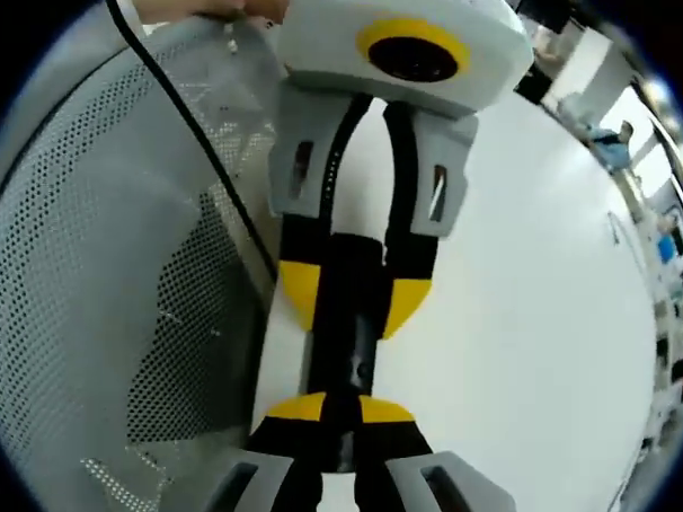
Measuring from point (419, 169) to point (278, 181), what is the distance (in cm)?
6.1

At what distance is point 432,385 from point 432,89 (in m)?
0.164

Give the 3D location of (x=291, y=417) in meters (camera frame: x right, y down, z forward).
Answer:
(-0.019, 0.060, 0.073)

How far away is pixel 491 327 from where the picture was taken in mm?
156

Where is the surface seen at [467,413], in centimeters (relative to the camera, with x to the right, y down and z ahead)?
(9.3, 11.2, 12.9)

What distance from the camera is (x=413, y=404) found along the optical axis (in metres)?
0.131

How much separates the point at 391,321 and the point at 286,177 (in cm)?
9.1

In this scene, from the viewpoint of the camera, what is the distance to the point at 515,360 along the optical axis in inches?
5.78

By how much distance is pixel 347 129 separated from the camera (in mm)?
100

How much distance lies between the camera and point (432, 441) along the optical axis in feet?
0.392

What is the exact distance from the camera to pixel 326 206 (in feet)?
0.356

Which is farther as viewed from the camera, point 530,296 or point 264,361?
point 530,296

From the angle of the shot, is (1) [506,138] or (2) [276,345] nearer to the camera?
(2) [276,345]

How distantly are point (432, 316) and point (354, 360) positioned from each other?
0.067 m

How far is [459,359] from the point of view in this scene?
145 mm

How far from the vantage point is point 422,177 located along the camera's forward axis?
0.097 meters

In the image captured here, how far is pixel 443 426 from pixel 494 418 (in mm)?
50

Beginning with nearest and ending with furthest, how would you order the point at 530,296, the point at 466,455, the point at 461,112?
the point at 461,112 < the point at 466,455 < the point at 530,296

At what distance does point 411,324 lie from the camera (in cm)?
15.2

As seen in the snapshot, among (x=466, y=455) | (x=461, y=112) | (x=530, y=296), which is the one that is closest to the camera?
(x=461, y=112)

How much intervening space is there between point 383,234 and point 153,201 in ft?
0.554

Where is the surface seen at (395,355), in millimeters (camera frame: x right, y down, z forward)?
(35, 64, 143)

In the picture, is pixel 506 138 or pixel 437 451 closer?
pixel 437 451
